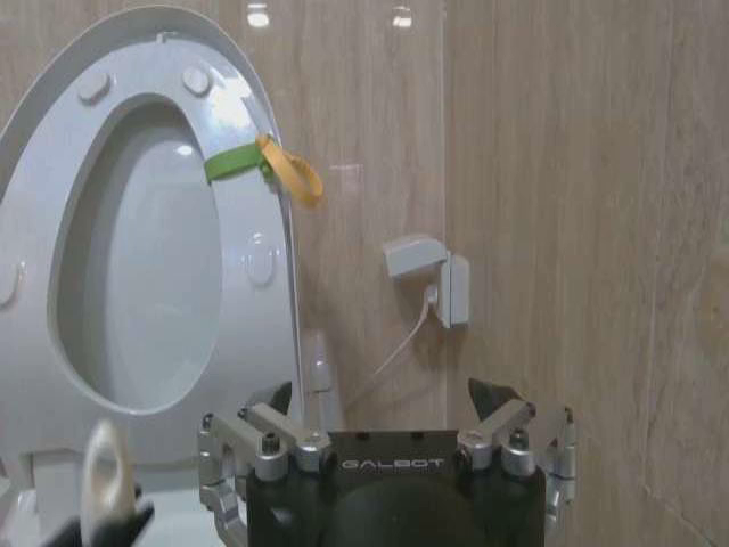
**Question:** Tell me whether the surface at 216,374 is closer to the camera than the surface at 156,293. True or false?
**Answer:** True

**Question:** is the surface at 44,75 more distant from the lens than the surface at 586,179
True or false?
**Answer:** True

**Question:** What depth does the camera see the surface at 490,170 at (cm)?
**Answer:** 61.3 cm

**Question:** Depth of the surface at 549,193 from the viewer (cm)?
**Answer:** 45.0 cm

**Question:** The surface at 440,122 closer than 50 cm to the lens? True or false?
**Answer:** False

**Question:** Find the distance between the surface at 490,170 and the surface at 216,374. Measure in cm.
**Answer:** 47.4 cm

